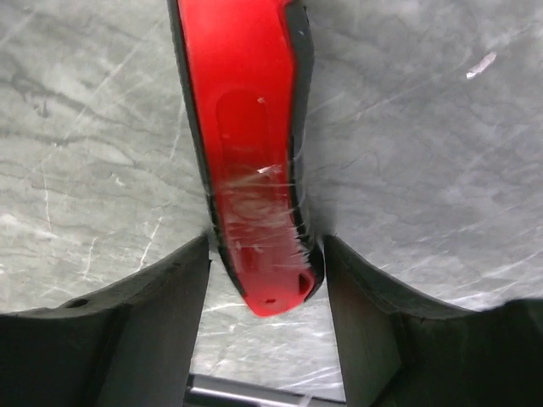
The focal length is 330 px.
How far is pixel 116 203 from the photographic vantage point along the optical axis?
0.435ft

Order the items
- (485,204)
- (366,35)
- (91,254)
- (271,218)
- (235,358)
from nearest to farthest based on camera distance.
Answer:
(366,35) → (271,218) → (485,204) → (91,254) → (235,358)

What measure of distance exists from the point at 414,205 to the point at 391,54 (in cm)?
6.5

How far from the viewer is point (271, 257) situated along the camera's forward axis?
12.5cm

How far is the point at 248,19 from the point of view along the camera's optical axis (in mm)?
72

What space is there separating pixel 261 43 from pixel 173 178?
6.6 centimetres

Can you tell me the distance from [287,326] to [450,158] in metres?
0.145

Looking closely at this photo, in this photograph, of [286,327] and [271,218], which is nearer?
[271,218]

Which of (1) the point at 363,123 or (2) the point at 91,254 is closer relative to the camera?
(1) the point at 363,123

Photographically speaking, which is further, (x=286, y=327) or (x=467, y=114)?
(x=286, y=327)

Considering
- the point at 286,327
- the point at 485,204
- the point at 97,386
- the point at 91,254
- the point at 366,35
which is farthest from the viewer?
the point at 286,327

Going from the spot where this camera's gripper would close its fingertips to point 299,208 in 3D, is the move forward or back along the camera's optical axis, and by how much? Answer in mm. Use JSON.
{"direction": "back", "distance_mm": 38}

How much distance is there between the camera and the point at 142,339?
7.7 centimetres

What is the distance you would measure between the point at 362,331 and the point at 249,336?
6.10 inches

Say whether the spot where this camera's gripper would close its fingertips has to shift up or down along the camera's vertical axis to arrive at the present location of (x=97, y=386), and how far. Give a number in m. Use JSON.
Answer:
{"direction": "down", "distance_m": 0.017}

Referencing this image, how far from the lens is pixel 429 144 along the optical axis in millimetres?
115

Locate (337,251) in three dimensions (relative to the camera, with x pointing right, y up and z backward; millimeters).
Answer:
(22, -19, -125)

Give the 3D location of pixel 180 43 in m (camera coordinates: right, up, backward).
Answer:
(-0.022, 0.036, -0.075)

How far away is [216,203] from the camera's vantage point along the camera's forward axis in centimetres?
10.8

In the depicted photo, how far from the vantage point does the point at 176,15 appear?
0.071 meters

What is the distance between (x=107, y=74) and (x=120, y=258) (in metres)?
0.093

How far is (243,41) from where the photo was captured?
75 mm

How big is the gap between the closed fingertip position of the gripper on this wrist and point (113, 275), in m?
0.083

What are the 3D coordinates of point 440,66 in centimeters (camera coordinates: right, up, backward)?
(4.7, 3.9, -9.6)

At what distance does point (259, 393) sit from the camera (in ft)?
1.021

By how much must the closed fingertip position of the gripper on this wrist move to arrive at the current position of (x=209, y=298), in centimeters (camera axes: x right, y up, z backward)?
(-3.3, -3.6, -3.7)

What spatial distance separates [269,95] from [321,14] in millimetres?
26
